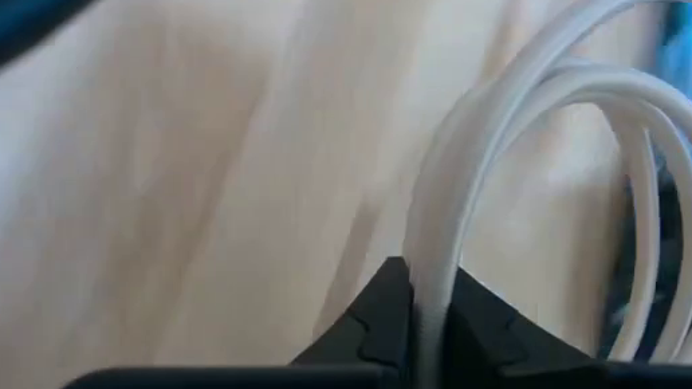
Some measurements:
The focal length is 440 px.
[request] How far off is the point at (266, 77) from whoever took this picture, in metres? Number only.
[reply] 0.13
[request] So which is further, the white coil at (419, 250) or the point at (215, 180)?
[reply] point at (215, 180)
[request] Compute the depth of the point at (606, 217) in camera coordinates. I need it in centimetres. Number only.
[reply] 21
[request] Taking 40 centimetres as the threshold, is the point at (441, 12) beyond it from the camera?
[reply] no
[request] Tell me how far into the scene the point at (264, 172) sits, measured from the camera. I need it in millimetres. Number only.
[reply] 133
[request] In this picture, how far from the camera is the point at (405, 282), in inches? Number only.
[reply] 3
